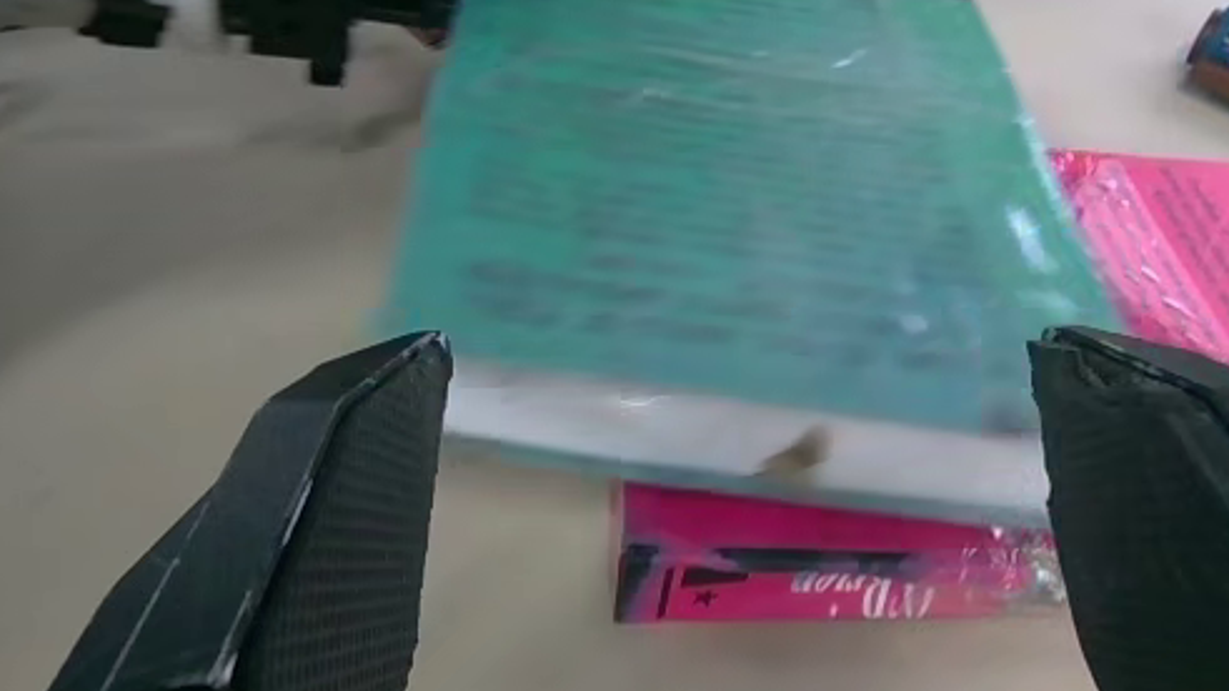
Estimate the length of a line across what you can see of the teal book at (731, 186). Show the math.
Real span ~ 15.4 cm
Edges: (430, 115), (1092, 272)
Apparent span = sqrt((1092 - 430)**2 + (272 - 115)**2) = 680 px
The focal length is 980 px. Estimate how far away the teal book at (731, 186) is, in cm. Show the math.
Depth = focal length * real span / apparent span = 980 * 15.4 / 680 = 22.2 cm
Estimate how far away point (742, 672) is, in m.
0.199
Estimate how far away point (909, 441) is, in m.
0.179
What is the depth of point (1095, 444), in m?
0.085
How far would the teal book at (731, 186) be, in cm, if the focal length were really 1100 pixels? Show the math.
Depth = focal length * real span / apparent span = 1100 * 15.4 / 680 = 24.9 cm
